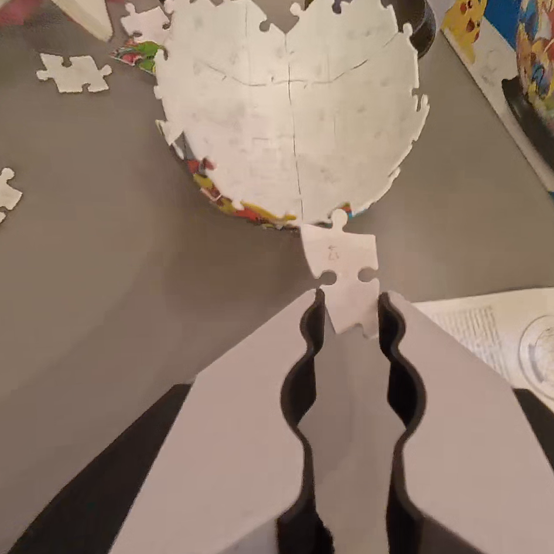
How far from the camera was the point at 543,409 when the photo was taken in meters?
0.080

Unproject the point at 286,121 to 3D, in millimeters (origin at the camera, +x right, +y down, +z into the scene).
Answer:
(9, -82, 274)

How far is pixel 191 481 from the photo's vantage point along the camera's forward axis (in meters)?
0.074

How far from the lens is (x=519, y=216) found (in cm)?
28.4

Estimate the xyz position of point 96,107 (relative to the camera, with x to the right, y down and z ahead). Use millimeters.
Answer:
(-99, -94, 312)

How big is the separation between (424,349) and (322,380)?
0.145 metres

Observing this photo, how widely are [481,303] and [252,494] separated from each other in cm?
22.6

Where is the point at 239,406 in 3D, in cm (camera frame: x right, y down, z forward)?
(-0.6, 2.5, 8.9)

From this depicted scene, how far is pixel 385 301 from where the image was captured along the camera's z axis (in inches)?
4.91

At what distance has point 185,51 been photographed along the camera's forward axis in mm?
256

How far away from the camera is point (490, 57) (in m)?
0.307

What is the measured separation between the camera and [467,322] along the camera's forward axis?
25.4 centimetres

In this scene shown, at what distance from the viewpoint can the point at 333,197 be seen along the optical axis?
25.2cm

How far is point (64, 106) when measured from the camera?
312 millimetres
